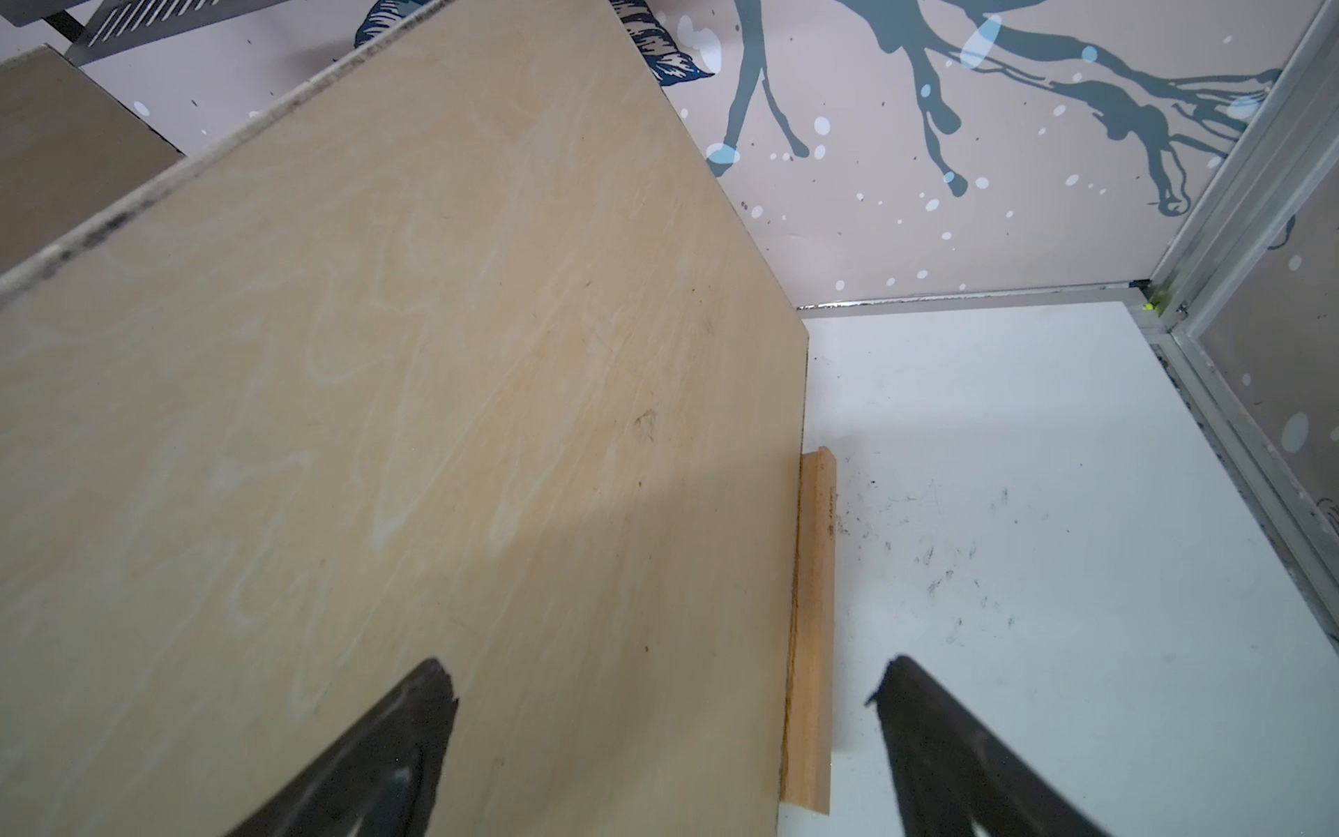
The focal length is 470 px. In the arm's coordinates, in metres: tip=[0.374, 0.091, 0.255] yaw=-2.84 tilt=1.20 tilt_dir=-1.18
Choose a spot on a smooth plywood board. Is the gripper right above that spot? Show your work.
Smooth plywood board: at (402, 399)
Spot straight below the gripper: (740, 780)
Error right in the picture ≈ -0.069 m
Error up in the picture ≈ 0.061 m
Picture right, in the arm's axes = (cos(yaw), sin(yaw)) = (cos(-2.84), sin(-2.84)) = (-0.955, -0.297)
Picture up, in the arm's axes = (-sin(yaw), cos(yaw)) = (0.297, -0.955)
Move = error right × picture right + error up × picture up = -0.069 × (-0.955, -0.297) + 0.061 × (0.297, -0.955) = (0.084, -0.038) m
Target = tip + move = (0.374, 0.091) + (0.084, -0.038) = (0.458, 0.053) m
Length of the move = √(0.084² + (-0.038)²) = 0.092 m
Lined up (within 0.02 m)? 0.092 ≥ 0.02, so no
